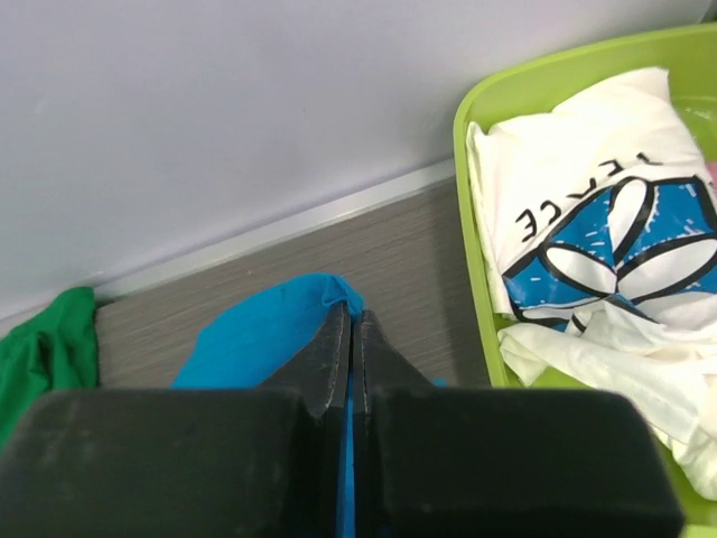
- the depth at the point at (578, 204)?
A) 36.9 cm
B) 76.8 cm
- A) 36.9 cm
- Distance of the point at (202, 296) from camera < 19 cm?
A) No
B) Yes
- A) No
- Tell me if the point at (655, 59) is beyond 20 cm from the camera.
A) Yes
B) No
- A) Yes
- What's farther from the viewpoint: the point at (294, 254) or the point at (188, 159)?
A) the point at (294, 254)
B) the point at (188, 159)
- A) the point at (294, 254)
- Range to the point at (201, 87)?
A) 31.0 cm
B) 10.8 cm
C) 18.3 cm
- A) 31.0 cm
